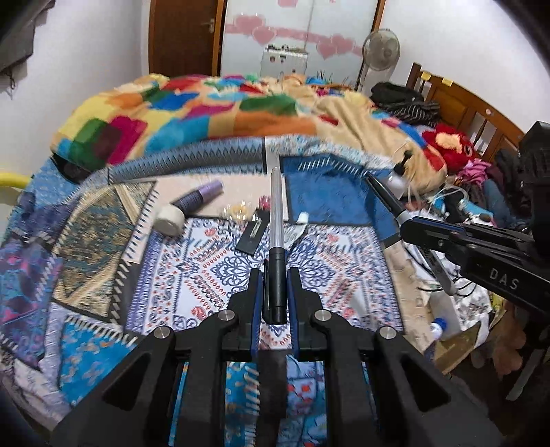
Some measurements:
- What's the 3D distance the colourful blanket at pixel (206, 113) to pixel (235, 108)? Measure in cm. Answer in JSON.
- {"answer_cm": 6.8}
- Give the pixel coordinates of a patterned bedspread. Answer in JSON.
- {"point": [193, 275]}
